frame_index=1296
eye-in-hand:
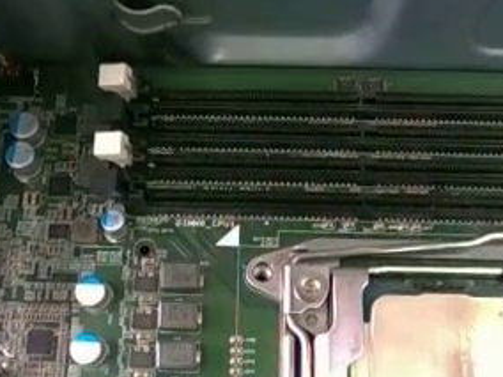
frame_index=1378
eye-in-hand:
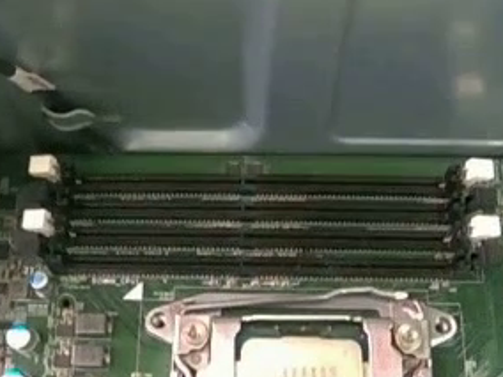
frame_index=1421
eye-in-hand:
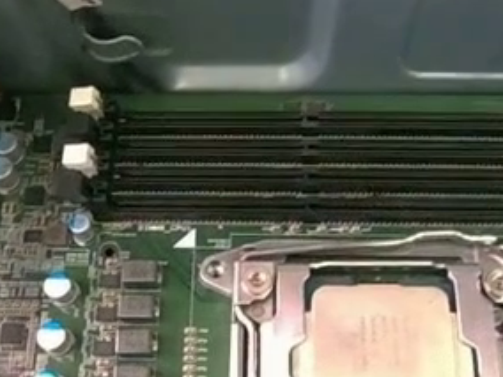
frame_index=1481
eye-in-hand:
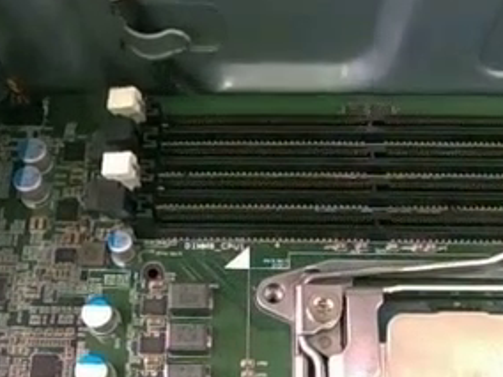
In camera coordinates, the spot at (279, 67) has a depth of 21 cm.
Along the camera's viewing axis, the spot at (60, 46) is 19 cm out.
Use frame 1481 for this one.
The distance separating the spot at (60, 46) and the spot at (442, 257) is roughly 12 cm.
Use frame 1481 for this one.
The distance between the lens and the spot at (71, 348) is 18 cm.
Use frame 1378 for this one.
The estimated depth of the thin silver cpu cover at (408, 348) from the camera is 22 cm.
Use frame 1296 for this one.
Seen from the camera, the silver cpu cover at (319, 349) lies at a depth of 18 cm.
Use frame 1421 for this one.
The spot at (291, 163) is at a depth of 22 cm.
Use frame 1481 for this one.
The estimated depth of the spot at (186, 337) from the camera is 17 cm.
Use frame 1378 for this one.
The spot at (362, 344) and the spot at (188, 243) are 7 cm apart.
